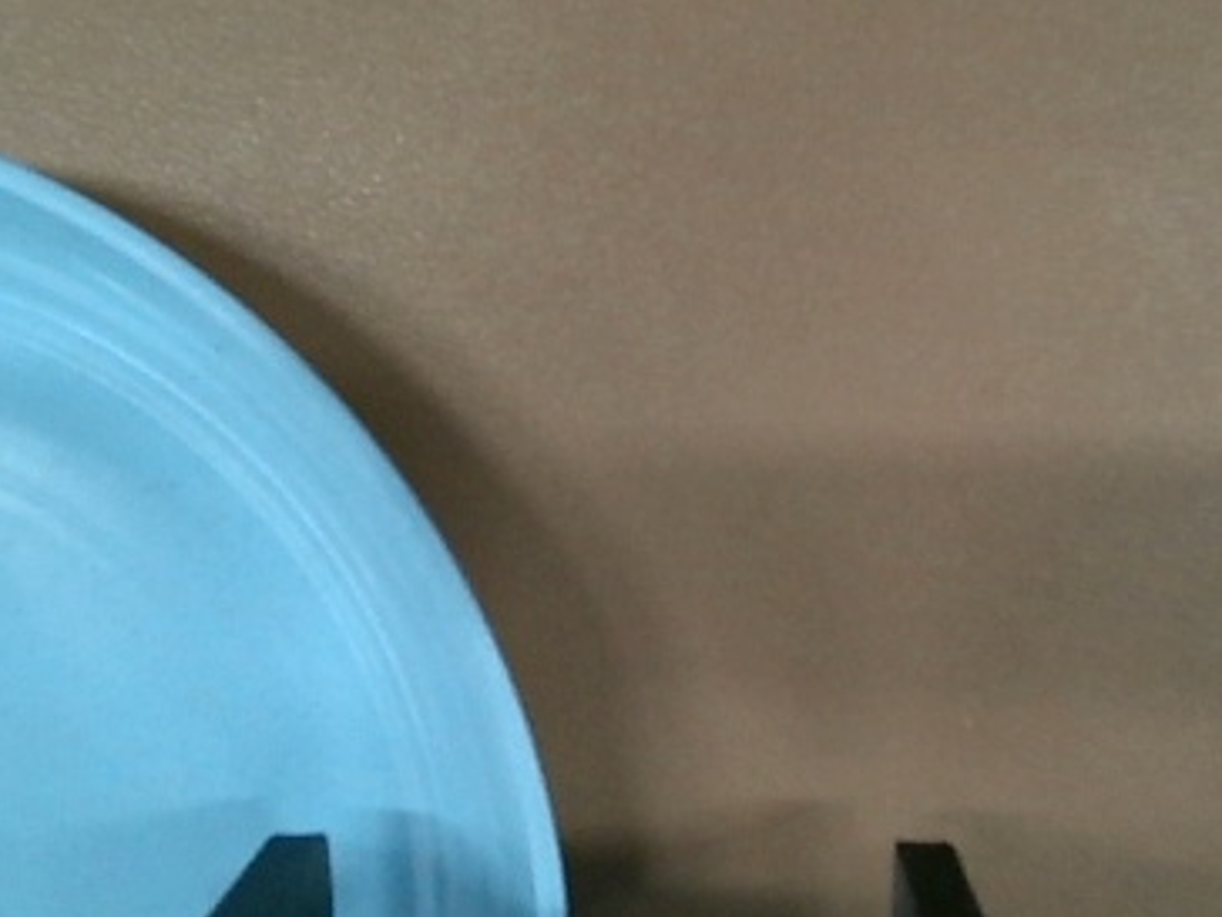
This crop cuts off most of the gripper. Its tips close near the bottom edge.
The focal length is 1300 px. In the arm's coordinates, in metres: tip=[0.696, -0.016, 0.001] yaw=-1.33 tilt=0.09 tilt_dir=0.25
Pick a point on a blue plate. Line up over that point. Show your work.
Blue plate: at (38, 602)
Where the gripper would land: (621, 895)
Gap right in the picture ≈ -0.070 m
Gap up in the picture ≈ 0.039 m
Picture right, in the arm's axes = (cos(yaw), sin(yaw)) = (cos(-1.33), sin(-1.33)) = (0.238, -0.971)
Picture up, in the arm's axes = (-sin(yaw), cos(yaw)) = (0.971, 0.238)
Move = gap right · picture right + gap up · picture up = -0.070 · (0.238, -0.971) + 0.039 · (0.971, 0.238) = (0.021, 0.077) m
Target = tip + move = (0.696, -0.016) + (0.021, 0.077) = (0.717, 0.061) m
Distance to move = √(0.021² + 0.077²) = 0.080 m
Lined up before moving (within 0.02 m)? 0.080 ≥ 0.02, so no
